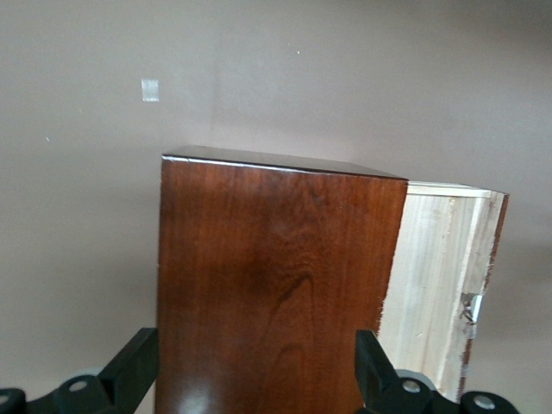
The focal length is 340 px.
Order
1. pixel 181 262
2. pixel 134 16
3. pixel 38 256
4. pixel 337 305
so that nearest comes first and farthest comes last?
pixel 181 262 → pixel 337 305 → pixel 134 16 → pixel 38 256

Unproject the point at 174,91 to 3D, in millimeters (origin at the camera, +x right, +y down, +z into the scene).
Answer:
(-155, -178, 497)

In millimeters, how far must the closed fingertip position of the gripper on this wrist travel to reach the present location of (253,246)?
187

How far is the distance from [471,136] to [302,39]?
0.34m

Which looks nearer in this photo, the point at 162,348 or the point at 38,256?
the point at 162,348

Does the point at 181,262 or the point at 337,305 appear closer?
the point at 181,262

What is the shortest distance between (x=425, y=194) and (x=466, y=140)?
0.762ft

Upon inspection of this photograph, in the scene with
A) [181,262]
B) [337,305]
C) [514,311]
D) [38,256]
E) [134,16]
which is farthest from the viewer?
[514,311]

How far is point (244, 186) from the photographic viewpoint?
33.3 cm

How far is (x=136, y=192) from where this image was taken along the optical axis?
523 mm

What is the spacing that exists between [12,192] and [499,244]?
846 millimetres

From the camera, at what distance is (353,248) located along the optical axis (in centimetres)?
36.6

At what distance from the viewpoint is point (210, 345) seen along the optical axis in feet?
1.21

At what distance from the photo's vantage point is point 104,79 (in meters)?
0.48

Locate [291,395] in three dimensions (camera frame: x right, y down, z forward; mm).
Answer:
(15, 222, 399)

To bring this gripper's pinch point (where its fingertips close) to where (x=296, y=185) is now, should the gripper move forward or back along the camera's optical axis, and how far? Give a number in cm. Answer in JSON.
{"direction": "forward", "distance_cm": 17.7}

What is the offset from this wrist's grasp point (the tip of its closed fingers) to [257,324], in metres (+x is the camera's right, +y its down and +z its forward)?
(-0.013, 0.064, 0.206)

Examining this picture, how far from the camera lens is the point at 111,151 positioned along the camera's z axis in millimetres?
503

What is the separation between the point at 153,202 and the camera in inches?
20.85

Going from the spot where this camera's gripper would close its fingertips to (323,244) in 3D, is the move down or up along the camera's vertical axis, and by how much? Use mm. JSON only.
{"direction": "up", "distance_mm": 26}

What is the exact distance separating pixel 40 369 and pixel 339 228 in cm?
57.1

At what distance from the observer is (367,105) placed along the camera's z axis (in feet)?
1.79

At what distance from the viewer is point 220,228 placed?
0.34 meters

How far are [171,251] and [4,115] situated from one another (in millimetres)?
358

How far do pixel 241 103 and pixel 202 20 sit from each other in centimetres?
12.7

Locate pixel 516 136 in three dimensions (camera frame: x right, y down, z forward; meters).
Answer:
(0.427, -0.133, 0.596)

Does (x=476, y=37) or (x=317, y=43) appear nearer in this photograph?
(x=317, y=43)
